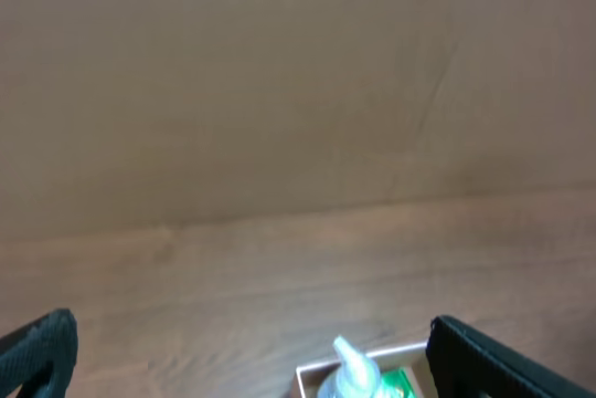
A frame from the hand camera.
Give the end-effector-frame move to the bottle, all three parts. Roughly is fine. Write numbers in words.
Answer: eleven centimetres right; twenty-seven centimetres down; nineteen centimetres forward
